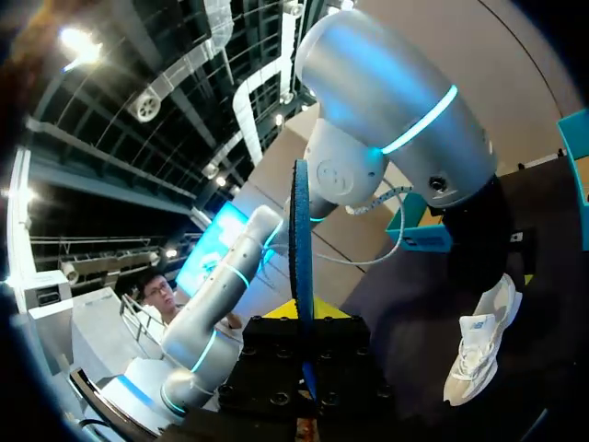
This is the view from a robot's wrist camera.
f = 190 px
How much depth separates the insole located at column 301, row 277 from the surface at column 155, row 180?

The distance from the camera to the surface at column 155, row 180 minus the distance to the insole located at column 301, row 277 comes out to 431 cm.

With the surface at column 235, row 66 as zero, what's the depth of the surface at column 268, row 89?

The additional distance from the camera to the surface at column 268, row 89, beyond the surface at column 235, row 66, is 165 cm.

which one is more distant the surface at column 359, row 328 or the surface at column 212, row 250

Of the surface at column 359, row 328 and the surface at column 212, row 250, the one with the larger depth is the surface at column 212, row 250.

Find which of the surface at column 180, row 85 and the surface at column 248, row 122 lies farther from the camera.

Of the pair the surface at column 180, row 85 and the surface at column 248, row 122, the one farther out is the surface at column 248, row 122.

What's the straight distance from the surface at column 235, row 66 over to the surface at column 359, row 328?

The direct distance between the surface at column 235, row 66 and the surface at column 359, row 328 works out to 593 cm.

